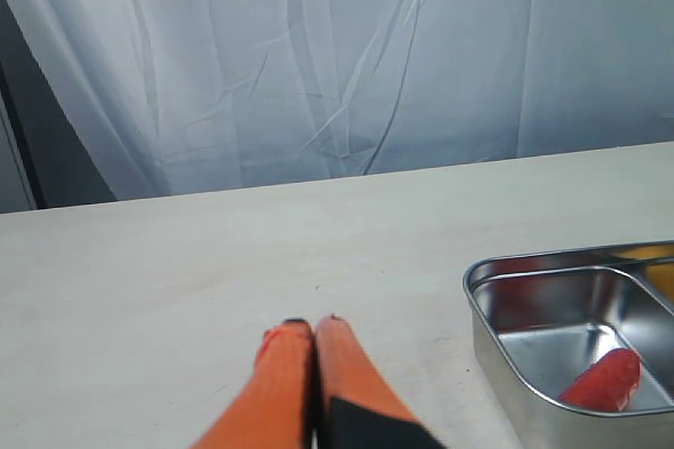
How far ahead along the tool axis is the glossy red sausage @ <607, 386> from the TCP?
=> roughly 185 millimetres
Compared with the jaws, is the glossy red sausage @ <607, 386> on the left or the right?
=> right
